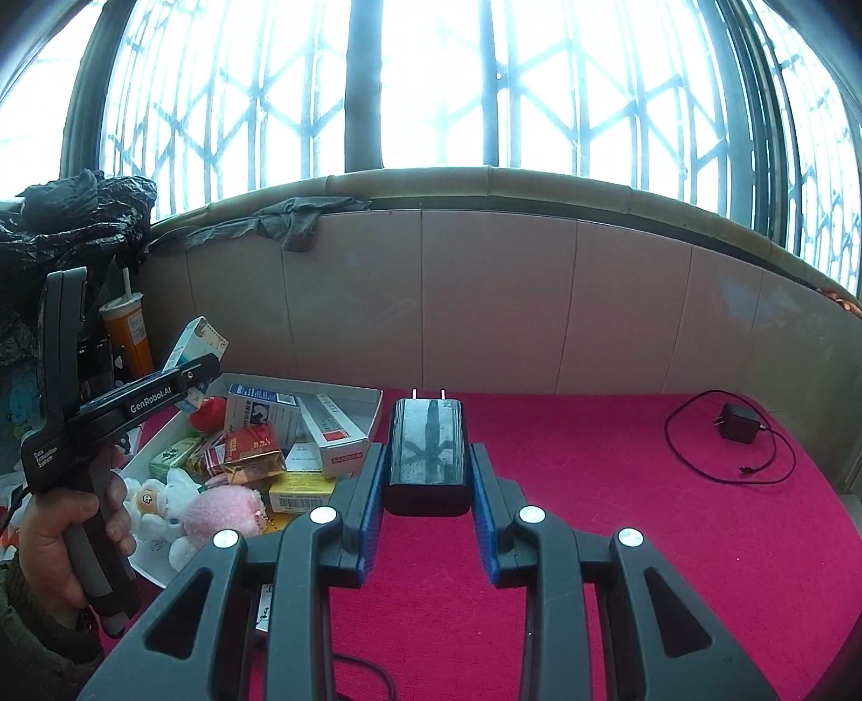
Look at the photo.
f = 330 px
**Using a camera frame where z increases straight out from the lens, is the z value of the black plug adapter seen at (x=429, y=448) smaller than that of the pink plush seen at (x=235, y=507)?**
yes

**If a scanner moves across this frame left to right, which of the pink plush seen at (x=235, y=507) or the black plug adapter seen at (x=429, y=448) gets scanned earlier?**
the pink plush

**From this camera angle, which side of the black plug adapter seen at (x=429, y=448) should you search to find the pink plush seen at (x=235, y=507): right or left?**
left

